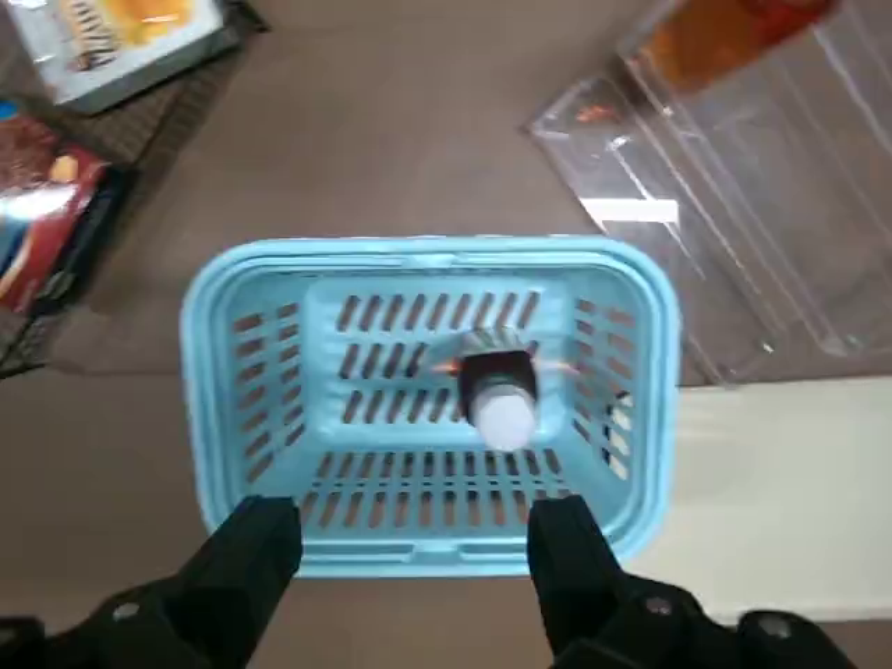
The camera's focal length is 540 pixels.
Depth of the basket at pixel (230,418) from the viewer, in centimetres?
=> 37.8
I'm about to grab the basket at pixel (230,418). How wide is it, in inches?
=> 12.7
